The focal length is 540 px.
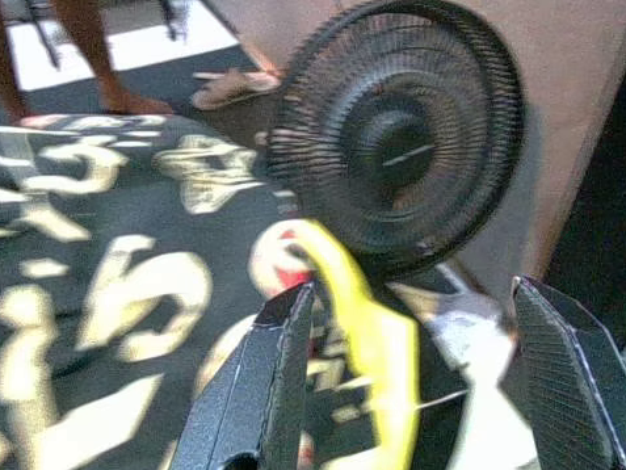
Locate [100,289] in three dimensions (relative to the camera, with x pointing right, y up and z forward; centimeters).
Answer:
(-8.0, -2.1, 21.2)

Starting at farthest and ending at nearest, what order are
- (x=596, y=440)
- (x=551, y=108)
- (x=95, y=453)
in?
1. (x=551, y=108)
2. (x=95, y=453)
3. (x=596, y=440)

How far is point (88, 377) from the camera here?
0.650 ft

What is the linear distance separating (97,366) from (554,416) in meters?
0.164

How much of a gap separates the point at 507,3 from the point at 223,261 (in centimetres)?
60.6

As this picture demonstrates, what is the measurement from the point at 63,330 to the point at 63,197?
0.186 feet

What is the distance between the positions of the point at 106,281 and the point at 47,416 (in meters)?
0.051

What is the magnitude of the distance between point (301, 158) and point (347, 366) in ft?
1.203

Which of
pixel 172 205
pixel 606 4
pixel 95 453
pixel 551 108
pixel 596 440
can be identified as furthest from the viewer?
pixel 551 108

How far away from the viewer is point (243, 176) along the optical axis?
28.5 cm

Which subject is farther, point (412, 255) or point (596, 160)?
point (412, 255)

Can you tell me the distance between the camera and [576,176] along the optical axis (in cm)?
67.7

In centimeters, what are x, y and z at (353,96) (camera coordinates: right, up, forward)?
(4.6, 15.0, 58.6)

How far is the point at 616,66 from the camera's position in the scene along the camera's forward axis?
572mm

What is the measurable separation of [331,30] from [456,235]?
31.9cm

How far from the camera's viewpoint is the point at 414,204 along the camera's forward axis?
0.670m

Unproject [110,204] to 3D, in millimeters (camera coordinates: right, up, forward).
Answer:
(-86, 13, 239)

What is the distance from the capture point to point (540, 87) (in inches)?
26.68

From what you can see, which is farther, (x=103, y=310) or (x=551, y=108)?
(x=551, y=108)

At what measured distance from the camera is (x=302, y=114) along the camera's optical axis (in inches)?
22.55

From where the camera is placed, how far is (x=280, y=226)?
0.256 metres

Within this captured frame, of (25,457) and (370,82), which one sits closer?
(25,457)

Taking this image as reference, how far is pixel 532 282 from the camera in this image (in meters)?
0.103
